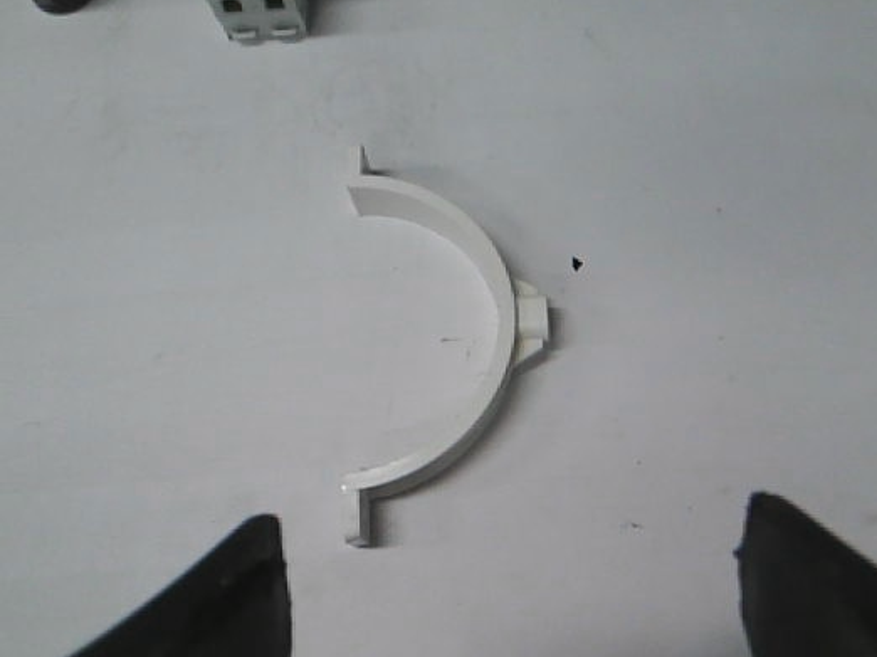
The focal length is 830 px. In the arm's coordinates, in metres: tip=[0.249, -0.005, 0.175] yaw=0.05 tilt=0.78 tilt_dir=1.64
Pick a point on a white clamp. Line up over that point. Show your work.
White clamp: at (385, 197)
Where the gripper would land: (539, 651)
Offset right in the image: about -0.053 m
Offset up in the image: about 0.162 m
Image right, in the arm's axes = (cos(yaw), sin(yaw)) = (cos(0.05), sin(0.05)) = (0.999, 0.050)
Image up, in the arm's axes = (-sin(yaw), cos(yaw)) = (-0.050, 0.999)
Move = offset right * image right + offset up * image up = -0.053 * (0.999, 0.050) + 0.162 * (-0.050, 0.999) = (-0.061, 0.159) m
New position = tip + move = (0.249, -0.005) + (-0.061, 0.159) = (0.188, 0.154) m
Distance to move = sqrt((-0.061)^2 + 0.159^2) = 0.170 m
Lined up before the move (within 0.02 m)? 0.170 >= 0.02, so no
